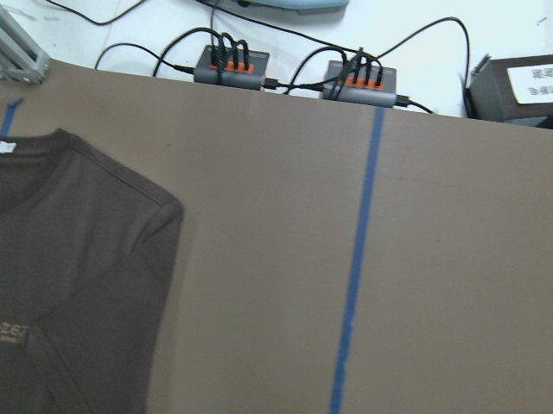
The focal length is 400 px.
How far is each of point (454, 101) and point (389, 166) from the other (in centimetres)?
20.3

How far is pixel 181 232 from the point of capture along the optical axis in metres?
0.404

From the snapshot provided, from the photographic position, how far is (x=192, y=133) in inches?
16.99

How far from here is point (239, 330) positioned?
1.234 ft

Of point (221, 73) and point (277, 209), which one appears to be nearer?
point (277, 209)

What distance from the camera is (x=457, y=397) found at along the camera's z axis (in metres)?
0.355

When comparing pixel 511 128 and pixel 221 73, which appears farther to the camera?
pixel 221 73

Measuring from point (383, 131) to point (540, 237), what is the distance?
185 mm

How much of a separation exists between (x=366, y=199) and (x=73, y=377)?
0.328 m

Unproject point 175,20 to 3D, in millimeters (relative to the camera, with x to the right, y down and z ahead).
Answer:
(-151, -275, 591)

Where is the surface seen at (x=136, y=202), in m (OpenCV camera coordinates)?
(-0.146, -0.004, 0.413)

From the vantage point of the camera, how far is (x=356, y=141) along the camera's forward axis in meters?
0.422

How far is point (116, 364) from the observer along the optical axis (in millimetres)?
372

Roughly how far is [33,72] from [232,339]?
35.5cm

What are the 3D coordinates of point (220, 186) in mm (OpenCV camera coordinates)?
(-59, -20, 415)

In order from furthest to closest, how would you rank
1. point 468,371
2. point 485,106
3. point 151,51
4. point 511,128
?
point 151,51, point 485,106, point 511,128, point 468,371

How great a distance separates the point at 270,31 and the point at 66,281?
42.5 centimetres

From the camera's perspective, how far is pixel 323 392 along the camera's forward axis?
1.179 ft

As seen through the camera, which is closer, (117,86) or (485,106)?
(117,86)

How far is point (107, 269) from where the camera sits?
39.6 cm

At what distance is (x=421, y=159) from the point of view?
0.414 meters

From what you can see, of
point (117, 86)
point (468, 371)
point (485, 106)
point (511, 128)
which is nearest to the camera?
point (468, 371)

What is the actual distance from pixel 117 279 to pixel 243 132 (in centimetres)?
19.7
